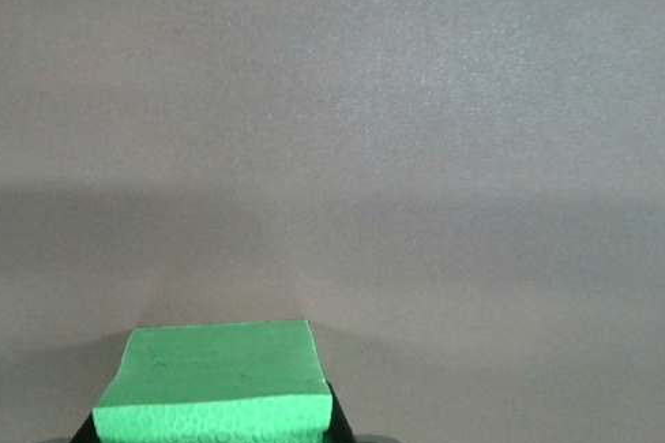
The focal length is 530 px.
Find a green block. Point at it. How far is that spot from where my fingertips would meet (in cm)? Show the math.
Where the fingertips would meet: at (220, 405), depth ≈ 16.4 cm
Green block: at (214, 412), depth ≈ 12.5 cm
Forward = object depth - fingertip depth = 12.5 - 16.4 = -3.9 cm
Right of the fingertips ≈ 0.1 cm
Down from the fingertips ≈ -1.3 cm
Total distance = sqrt(forward^2 + right^2 + down^2) = sqrt((-3.9)^2 + 0.1^2 + (-1.3)^2) = 4.1 cm
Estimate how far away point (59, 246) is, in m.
0.174
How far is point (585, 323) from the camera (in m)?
0.186
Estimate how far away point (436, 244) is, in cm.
18.0
